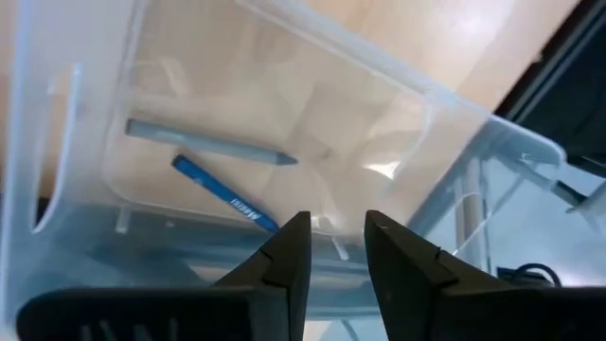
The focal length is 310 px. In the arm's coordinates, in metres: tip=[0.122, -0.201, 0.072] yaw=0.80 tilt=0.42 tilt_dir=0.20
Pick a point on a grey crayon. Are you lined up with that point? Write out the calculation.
Grey crayon: pixel (158, 133)
Going straight down, the gripper lands at: (273, 131)
Error right in the image ≈ -0.060 m
Error up in the image ≈ 0.009 m
Image right, in the arm's axes = (cos(yaw), sin(yaw)) = (cos(0.80), sin(0.80)) = (0.697, 0.717)
Image up, in the arm's axes = (-sin(yaw), cos(yaw)) = (-0.717, 0.697)
Move = error right × image right + error up × image up = -0.060 × (0.697, 0.717) + 0.009 × (-0.717, 0.697) = (-0.048, -0.037) m
New position = tip + move = (0.122, -0.201) + (-0.048, -0.037) = (0.074, -0.238) m
Length of the move = √((-0.048)² + (-0.037)²) = 0.061 m
Lined up (within 0.02 m)? 0.061 ≥ 0.02, so no
